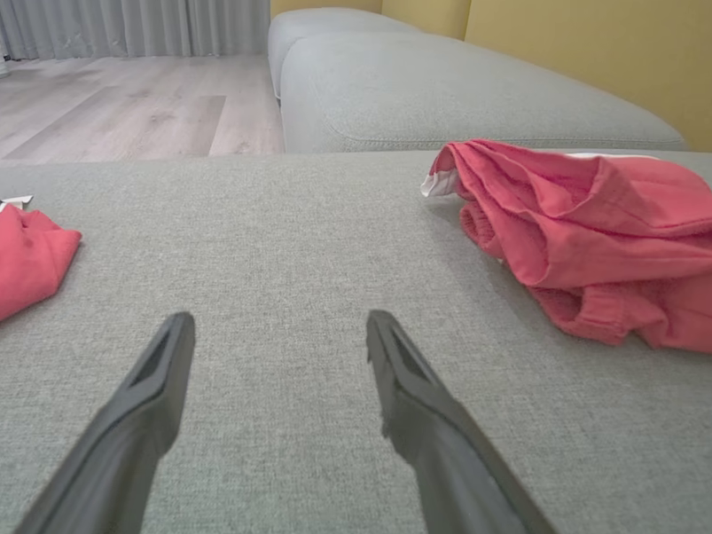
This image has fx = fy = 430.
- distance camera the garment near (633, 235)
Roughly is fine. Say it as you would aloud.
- Twenty centimetres.
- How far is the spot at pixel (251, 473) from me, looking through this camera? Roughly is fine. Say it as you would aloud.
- Fourteen centimetres.
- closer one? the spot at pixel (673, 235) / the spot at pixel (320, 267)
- The spot at pixel (673, 235).
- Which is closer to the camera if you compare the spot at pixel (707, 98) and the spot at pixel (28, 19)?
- The spot at pixel (707, 98).
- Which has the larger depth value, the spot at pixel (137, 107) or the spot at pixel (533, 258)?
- The spot at pixel (137, 107).
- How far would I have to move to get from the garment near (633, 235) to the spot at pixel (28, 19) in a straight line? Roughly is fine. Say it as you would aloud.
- Four hundred nine centimetres.
